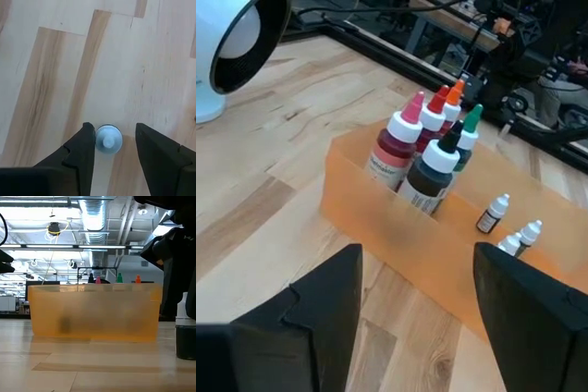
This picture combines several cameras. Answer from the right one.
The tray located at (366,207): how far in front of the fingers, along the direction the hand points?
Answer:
Still 7.1 inches.
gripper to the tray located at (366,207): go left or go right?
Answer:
I'm going with left.
